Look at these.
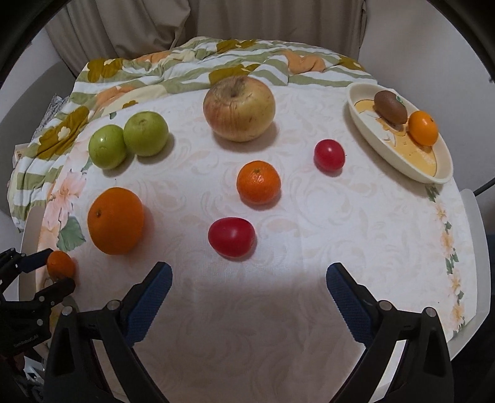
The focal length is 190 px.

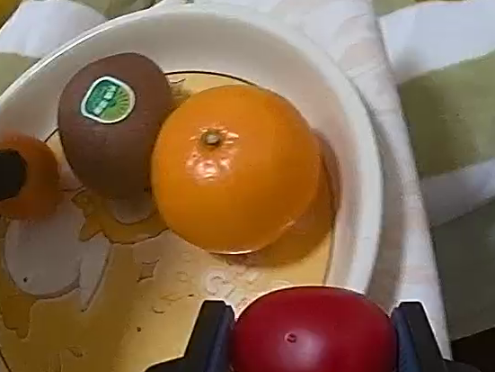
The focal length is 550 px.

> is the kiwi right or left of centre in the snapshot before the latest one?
right
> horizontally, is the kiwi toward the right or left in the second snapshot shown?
left
